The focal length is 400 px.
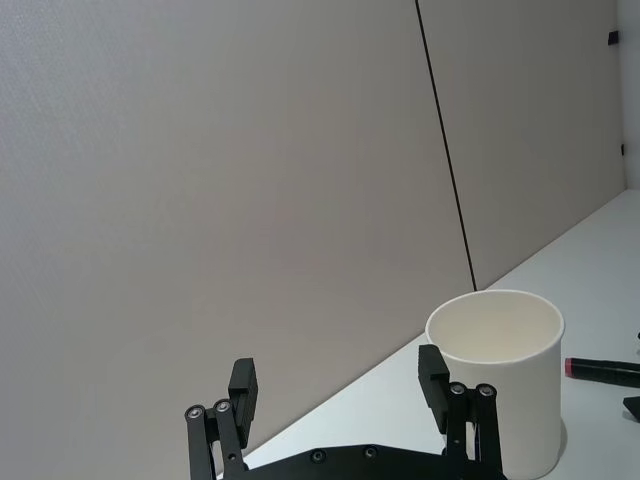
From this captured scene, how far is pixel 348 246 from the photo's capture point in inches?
15.51

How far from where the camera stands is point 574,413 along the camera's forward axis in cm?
30.4

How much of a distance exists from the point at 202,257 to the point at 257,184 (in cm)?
7.6

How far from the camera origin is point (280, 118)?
342 millimetres

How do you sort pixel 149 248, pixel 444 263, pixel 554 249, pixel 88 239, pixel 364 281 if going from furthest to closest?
pixel 554 249 → pixel 444 263 → pixel 364 281 → pixel 149 248 → pixel 88 239

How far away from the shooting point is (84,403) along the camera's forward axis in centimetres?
28.3

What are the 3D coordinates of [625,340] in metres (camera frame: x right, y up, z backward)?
(0.280, -0.098, -0.360)

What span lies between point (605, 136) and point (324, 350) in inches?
22.16

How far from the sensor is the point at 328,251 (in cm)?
38.2

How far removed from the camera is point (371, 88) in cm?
38.9

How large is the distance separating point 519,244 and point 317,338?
0.326 meters

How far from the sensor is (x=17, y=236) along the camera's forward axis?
0.833 ft

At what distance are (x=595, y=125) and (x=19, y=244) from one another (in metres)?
0.724

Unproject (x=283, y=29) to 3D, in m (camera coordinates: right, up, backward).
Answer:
(-0.033, 0.175, -0.335)

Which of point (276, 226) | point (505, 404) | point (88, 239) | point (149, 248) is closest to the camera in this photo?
point (505, 404)

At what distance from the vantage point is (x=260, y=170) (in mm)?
338

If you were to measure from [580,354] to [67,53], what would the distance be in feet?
1.572

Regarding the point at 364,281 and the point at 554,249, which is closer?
the point at 364,281

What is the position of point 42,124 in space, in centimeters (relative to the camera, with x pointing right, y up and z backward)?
(-18.3, 7.2, -25.6)

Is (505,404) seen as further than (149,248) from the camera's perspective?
No

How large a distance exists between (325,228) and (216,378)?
0.539 ft

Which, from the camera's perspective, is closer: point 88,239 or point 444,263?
point 88,239

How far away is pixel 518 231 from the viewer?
1.746 ft
